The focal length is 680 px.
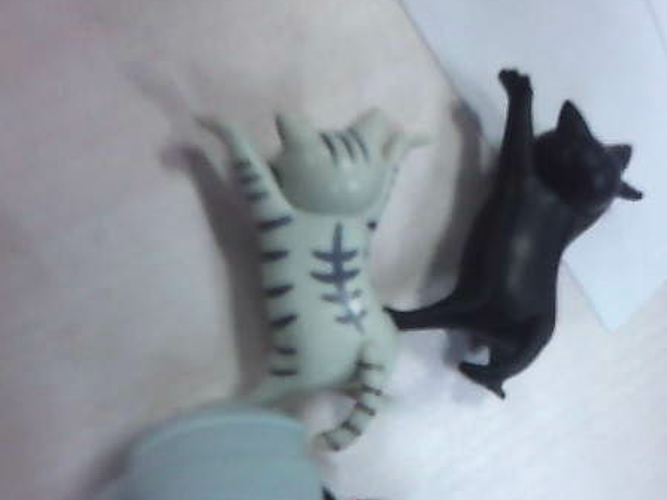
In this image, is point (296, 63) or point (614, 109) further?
point (614, 109)

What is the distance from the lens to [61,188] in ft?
0.355

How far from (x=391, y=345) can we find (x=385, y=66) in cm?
5.1

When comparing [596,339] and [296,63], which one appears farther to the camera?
[596,339]

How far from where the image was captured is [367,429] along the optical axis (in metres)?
0.129

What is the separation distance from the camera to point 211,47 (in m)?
0.116

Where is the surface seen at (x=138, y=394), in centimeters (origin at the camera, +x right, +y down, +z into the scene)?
(-3.3, 2.4, 11.3)

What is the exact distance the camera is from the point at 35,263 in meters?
0.107

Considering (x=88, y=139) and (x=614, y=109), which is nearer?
(x=88, y=139)

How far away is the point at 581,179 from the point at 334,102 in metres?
0.047

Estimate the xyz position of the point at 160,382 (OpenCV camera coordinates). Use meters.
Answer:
(-0.029, 0.023, 0.114)

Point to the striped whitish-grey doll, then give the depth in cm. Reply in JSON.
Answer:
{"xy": [320, 266], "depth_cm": 11.2}

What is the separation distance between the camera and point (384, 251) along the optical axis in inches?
5.05

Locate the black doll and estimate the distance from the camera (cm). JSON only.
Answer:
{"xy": [534, 266], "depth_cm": 12.4}

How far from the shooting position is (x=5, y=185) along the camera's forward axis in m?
0.105

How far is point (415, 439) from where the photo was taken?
0.133m

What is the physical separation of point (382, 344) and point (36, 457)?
0.194 feet

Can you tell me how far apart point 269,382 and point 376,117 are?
51 millimetres

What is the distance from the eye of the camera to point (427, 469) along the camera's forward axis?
134 millimetres
